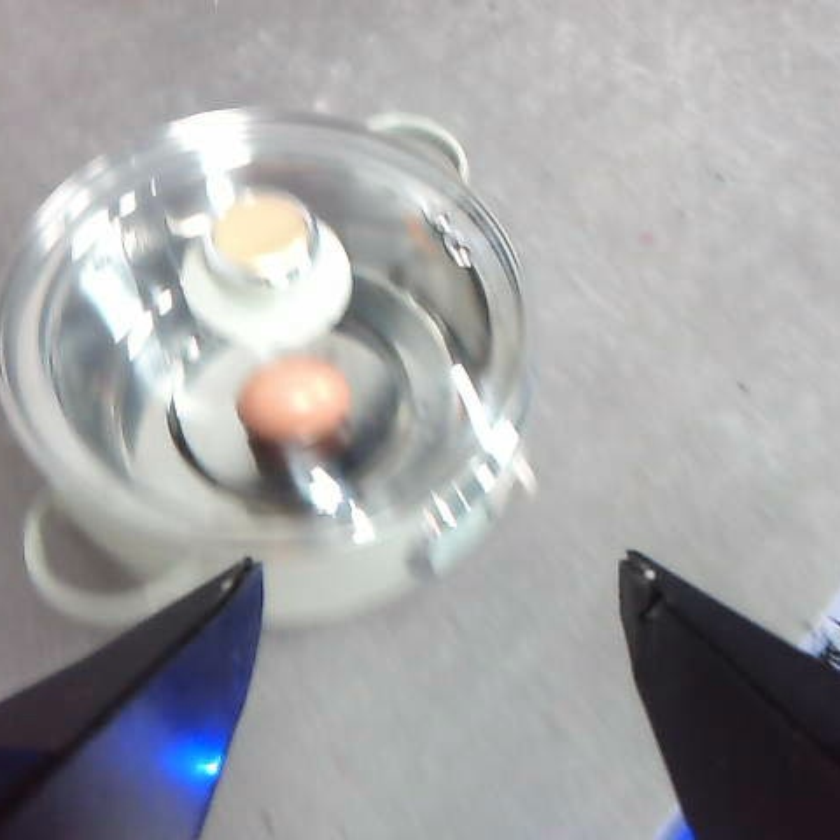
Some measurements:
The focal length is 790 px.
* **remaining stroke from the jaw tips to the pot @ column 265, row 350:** 20.0 cm
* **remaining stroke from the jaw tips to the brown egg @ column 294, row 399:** 18.0 cm
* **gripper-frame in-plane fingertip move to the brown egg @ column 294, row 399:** 5.8 cm left, 3.0 cm down
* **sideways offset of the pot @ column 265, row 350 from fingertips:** 7.2 cm left
